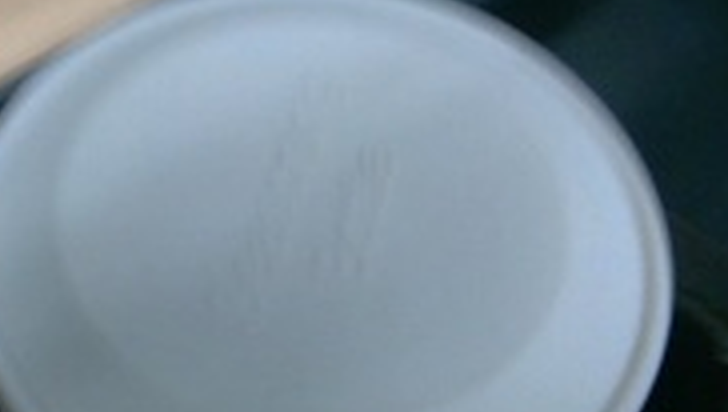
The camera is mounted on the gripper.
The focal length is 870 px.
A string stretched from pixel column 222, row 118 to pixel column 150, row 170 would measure 0.9cm.
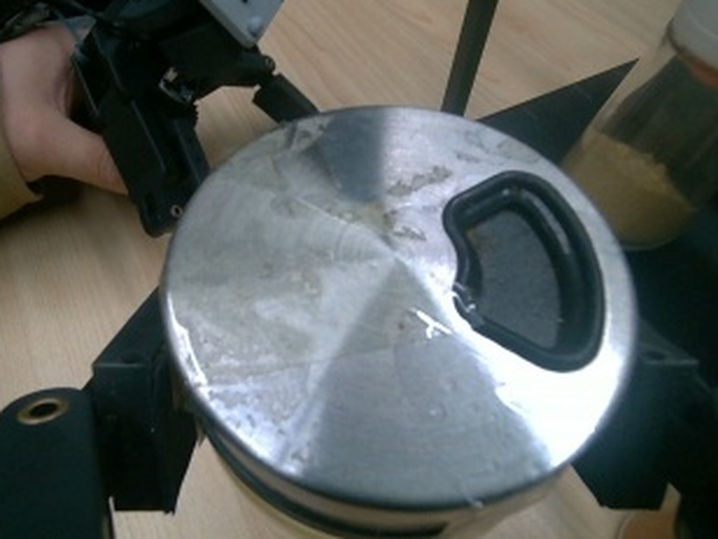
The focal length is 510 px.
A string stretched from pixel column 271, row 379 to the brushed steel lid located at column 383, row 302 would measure 1.9cm.
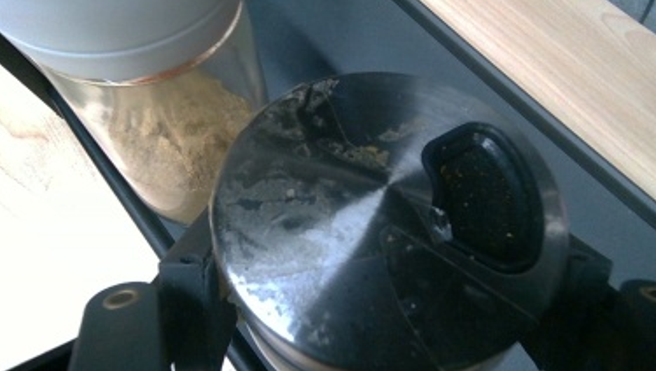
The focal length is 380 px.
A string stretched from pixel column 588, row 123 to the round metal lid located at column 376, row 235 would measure 22.7cm.
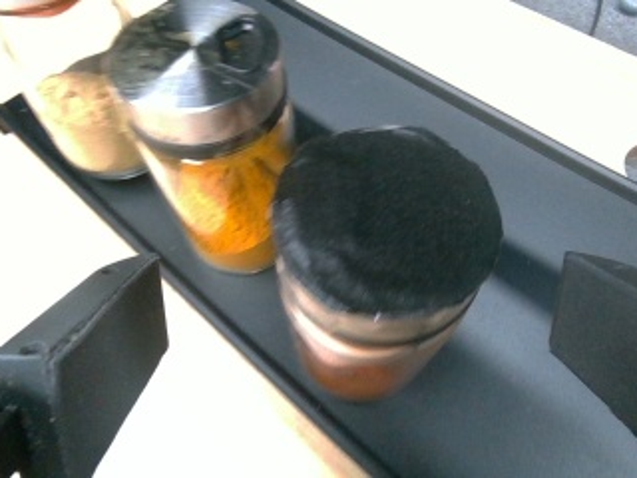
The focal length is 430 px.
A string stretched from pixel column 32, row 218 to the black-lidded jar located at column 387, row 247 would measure 22.5cm.
